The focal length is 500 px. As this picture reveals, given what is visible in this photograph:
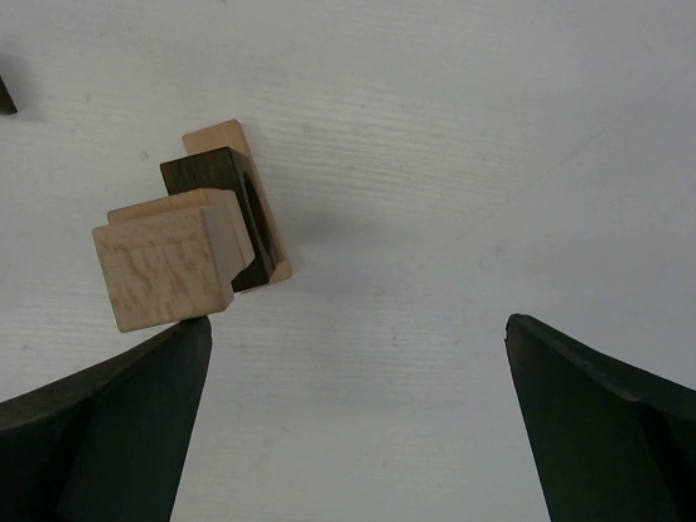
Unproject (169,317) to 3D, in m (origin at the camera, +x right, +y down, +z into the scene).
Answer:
(-0.048, 0.015, 0.135)

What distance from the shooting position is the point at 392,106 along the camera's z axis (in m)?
0.28

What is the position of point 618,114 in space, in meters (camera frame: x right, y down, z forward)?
(0.160, -0.087, 0.284)

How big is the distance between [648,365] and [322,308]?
21.1 cm

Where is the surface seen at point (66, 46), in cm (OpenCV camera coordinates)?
(-14.7, -11.2, 26.0)

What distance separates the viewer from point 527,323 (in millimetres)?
132

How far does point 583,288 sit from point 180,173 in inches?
9.36

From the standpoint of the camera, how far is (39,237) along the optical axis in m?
0.27

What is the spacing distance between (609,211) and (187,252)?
0.845 ft

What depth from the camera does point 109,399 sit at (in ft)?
0.30

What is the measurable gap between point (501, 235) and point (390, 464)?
6.11 inches

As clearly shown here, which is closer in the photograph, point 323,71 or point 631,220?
point 323,71

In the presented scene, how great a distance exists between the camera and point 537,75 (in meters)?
0.28

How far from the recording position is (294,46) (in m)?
0.27

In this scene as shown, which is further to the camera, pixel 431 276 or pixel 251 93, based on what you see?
pixel 431 276

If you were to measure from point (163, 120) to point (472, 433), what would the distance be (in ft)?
0.84

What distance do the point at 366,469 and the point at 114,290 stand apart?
22.1 centimetres

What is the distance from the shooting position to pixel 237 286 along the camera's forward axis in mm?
208

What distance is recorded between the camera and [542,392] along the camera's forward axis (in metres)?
0.12

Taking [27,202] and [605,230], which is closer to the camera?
[27,202]

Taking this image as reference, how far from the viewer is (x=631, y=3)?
275 mm
